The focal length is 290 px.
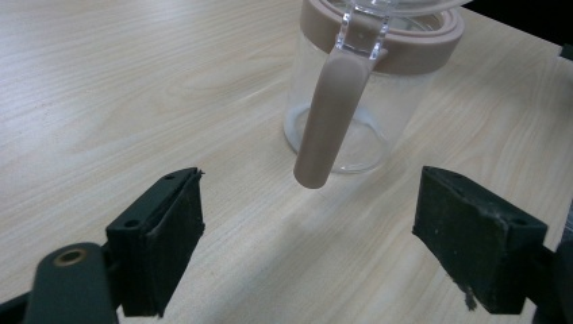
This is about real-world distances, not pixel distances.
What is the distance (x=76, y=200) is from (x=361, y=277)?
5.99 inches

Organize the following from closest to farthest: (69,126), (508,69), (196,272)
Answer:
1. (196,272)
2. (69,126)
3. (508,69)

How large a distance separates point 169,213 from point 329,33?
100 millimetres

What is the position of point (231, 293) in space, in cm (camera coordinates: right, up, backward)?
(-2.5, -6.0, -13.3)

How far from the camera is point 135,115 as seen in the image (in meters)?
0.197

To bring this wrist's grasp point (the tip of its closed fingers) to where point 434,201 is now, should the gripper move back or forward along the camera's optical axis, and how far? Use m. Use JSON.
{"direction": "back", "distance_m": 0.025}

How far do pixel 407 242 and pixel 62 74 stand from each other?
10.26 inches

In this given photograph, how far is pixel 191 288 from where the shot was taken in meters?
0.132

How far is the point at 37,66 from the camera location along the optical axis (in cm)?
21.5

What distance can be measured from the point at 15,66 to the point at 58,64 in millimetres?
26

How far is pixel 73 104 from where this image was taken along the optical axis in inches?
7.70

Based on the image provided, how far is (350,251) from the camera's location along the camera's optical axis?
0.155 metres

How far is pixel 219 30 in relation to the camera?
0.951 feet

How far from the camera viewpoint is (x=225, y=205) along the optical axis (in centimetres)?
16.2

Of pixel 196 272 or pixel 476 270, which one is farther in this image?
pixel 196 272

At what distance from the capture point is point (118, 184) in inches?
6.36

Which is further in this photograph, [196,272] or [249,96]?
[249,96]

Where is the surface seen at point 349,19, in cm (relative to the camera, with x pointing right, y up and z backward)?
(2.2, 5.1, -10.4)

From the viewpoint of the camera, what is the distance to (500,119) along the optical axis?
0.256m

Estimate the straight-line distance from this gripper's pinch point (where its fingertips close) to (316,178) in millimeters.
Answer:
29

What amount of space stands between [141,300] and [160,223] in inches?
0.68

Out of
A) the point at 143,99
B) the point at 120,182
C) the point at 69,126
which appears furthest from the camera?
the point at 143,99

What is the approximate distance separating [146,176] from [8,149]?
7.9cm

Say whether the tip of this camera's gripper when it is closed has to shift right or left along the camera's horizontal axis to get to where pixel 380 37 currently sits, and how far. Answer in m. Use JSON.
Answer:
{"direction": "right", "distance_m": 0.024}

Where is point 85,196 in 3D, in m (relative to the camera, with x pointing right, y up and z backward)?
(-0.106, -0.018, -0.154)

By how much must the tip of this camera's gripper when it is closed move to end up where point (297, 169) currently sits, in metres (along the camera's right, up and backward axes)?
(-0.004, 0.004, -0.031)

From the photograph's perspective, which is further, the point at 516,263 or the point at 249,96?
the point at 249,96
